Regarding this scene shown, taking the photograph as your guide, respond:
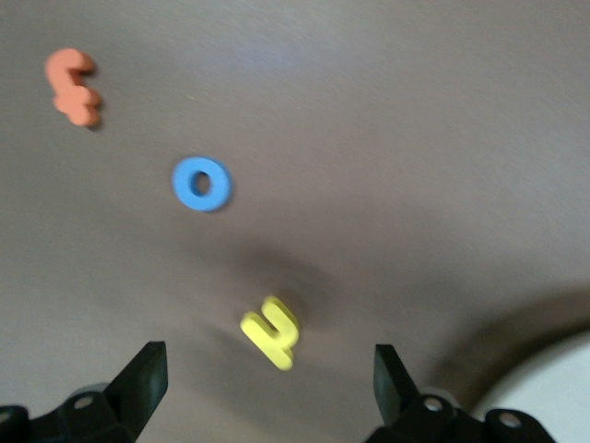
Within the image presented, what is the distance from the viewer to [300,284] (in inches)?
7.06

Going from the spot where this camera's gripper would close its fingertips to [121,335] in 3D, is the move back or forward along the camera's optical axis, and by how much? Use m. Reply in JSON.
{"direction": "forward", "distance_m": 0.030}

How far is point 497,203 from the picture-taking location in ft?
0.532

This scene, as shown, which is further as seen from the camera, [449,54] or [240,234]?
[240,234]

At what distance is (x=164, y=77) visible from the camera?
15.9 cm

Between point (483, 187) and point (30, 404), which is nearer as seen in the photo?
point (483, 187)

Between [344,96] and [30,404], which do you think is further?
[30,404]

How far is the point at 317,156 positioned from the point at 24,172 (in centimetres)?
14.5

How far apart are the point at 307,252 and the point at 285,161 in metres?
0.045

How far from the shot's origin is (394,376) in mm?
121

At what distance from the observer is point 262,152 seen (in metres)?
0.165

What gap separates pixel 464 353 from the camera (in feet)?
0.593

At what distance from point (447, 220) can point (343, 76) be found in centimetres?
8.1

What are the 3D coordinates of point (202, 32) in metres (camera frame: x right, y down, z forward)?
(-0.041, -0.082, 0.154)

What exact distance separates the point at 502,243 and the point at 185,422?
19.7 cm

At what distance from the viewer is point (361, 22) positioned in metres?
0.148

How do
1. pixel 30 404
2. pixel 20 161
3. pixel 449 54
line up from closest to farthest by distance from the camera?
pixel 449 54, pixel 20 161, pixel 30 404

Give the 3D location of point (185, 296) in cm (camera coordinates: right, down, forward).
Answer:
(-5.8, 3.8, 18.5)

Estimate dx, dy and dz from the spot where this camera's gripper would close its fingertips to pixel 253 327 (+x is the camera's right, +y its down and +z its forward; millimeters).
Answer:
(-11, -7, 16)

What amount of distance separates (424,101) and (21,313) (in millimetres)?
236

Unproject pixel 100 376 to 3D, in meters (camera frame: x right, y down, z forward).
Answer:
(-0.112, 0.087, 0.202)

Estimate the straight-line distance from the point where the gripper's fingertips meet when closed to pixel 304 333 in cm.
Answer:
2.7

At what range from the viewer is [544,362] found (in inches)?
6.76

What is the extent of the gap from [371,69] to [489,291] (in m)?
0.118

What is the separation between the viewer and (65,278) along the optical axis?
0.188 m

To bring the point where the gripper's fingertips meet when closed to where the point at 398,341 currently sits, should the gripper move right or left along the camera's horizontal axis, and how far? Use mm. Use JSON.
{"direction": "right", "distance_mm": 63}

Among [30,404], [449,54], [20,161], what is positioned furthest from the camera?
[30,404]
